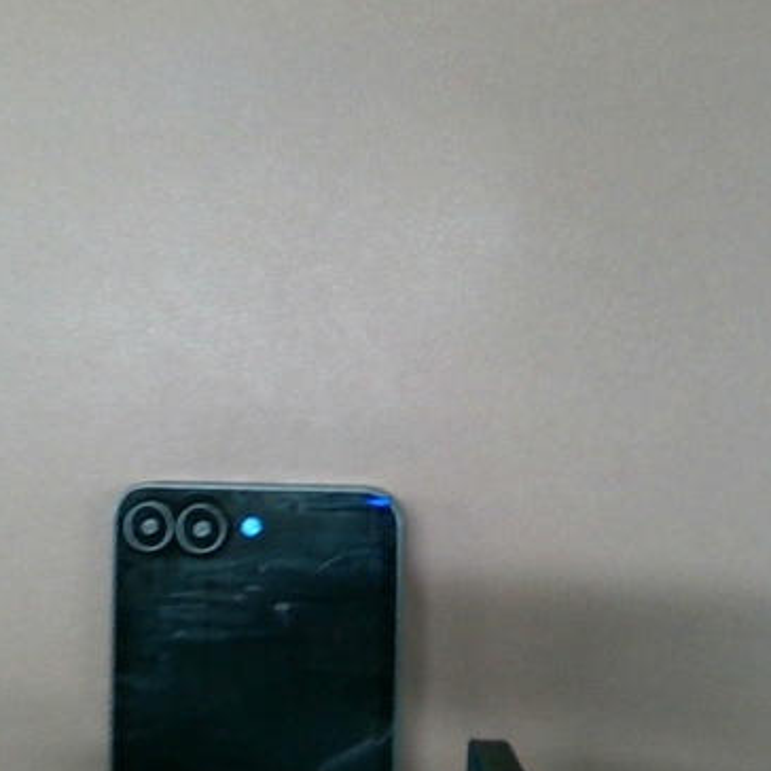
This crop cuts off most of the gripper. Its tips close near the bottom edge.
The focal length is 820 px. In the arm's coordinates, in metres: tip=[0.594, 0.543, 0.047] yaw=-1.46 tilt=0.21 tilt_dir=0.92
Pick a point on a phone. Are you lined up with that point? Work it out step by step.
Phone: at (255, 604)
Spot straight below the gripper: (266, 708)
Gap right in the image: about -0.003 m
Gap up in the image: about 0.026 m
Image right, in the arm's axes = (cos(yaw), sin(yaw)) = (cos(-1.46), sin(-1.46)) = (0.111, -0.994)
Image up, in the arm's axes = (-sin(yaw), cos(yaw)) = (0.994, 0.111)
Move = gap right * image right + gap up * image up = -0.003 * (0.111, -0.994) + 0.026 * (0.994, 0.111) = (0.026, 0.006) m
New position = tip + move = (0.594, 0.543) + (0.026, 0.006) = (0.620, 0.549) m
Length of the move = sqrt(0.026^2 + 0.006^2) = 0.027 m
Lined up (within 0.02 m)? 0.027 >= 0.02, so no
